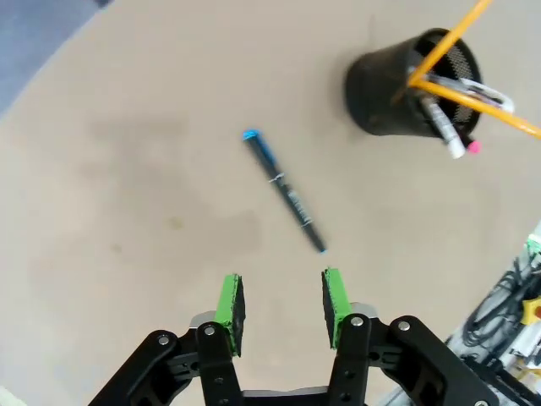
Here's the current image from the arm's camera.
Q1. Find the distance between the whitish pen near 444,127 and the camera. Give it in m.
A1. 0.179 m.

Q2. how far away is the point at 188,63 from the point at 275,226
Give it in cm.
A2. 16.1 cm.

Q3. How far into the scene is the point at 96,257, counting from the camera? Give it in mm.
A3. 245 mm.

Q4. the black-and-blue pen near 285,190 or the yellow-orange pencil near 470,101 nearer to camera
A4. The yellow-orange pencil.

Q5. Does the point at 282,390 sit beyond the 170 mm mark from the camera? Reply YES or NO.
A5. YES.

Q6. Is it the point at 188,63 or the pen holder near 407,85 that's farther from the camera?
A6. The point at 188,63.

